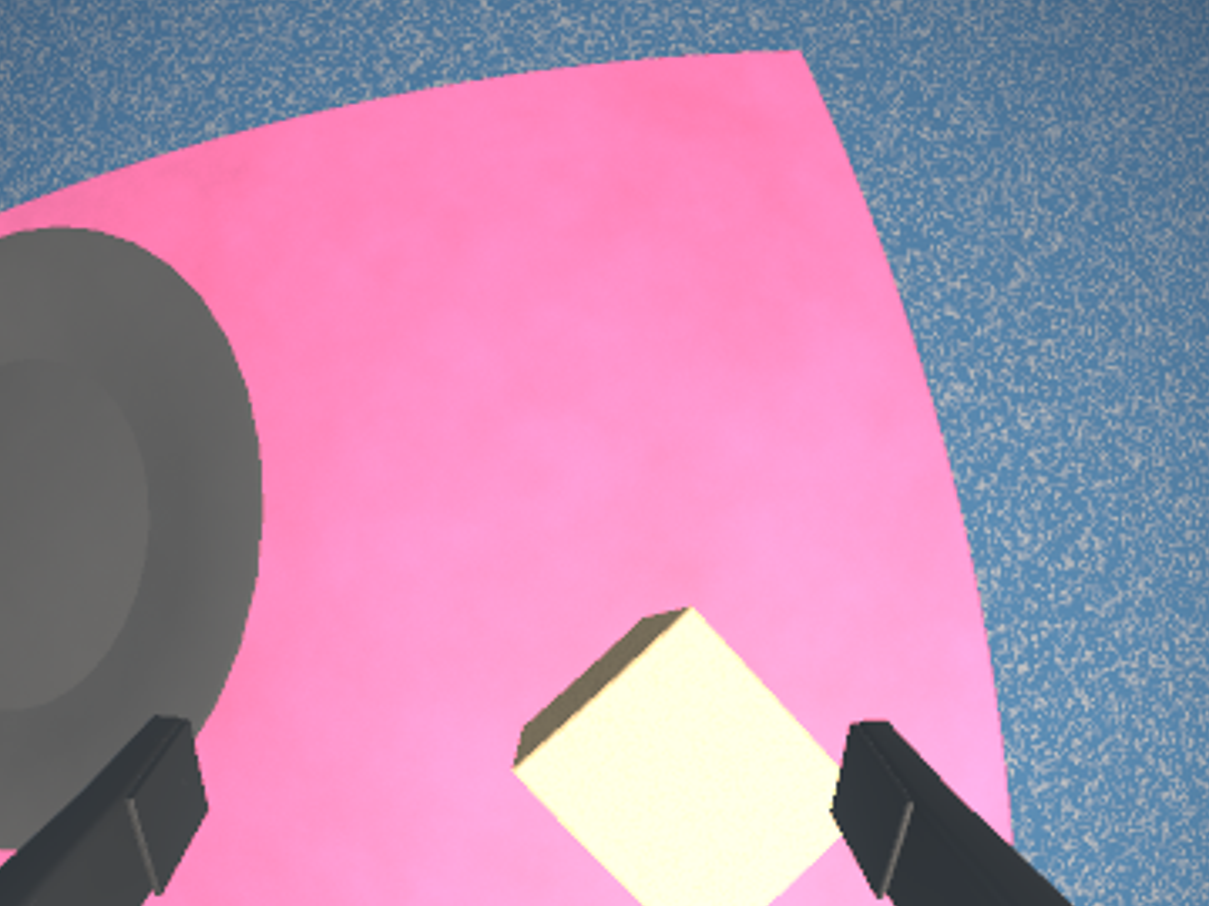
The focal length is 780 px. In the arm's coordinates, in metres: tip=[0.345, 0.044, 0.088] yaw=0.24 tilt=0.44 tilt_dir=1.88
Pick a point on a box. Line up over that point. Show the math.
Box: pixel (683, 776)
Where the gripper would land: (532, 705)
Gap right in the image ≈ 0.036 m
Gap up in the image ≈ -0.010 m
Image right, in the arm's axes = (cos(yaw), sin(yaw)) = (cos(0.24), sin(0.24)) = (0.971, 0.238)
Image up, in the arm's axes = (-sin(yaw), cos(yaw)) = (-0.238, 0.971)
Move = gap right × image right + gap up × image up = 0.036 × (0.971, 0.238) + (-0.010) × (-0.238, 0.971) = (0.037, -0.001) m
Goal = tip + move = (0.345, 0.044) + (0.037, -0.001) = (0.382, 0.043) m
Distance to move = √(0.037² + (-0.001)²) = 0.037 m
Already lined up (within 0.02 m)? 0.037 ≥ 0.02, so no
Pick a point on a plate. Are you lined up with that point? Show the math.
Plate: pixel (28, 528)
Where the gripper would land: (532, 705)
Gap right in the image ≈ -0.205 m
Gap up in the image ≈ 0.058 m
Image right, in the arm's axes = (cos(yaw), sin(yaw)) = (cos(0.24), sin(0.24)) = (0.971, 0.238)
Image up, in the arm's axes = (-sin(yaw), cos(yaw)) = (-0.238, 0.971)
Move = gap right × image right + gap up × image up = -0.205 × (0.971, 0.238) + 0.058 × (-0.238, 0.971) = (-0.213, 0.008) m
Goal = tip + move = (0.345, 0.044) + (-0.213, 0.008) = (0.132, 0.052) m
Distance to move = √((-0.213)² + 0.008²) = 0.213 m
Lined up (within 0.02 m)? 0.213 ≥ 0.02, so no
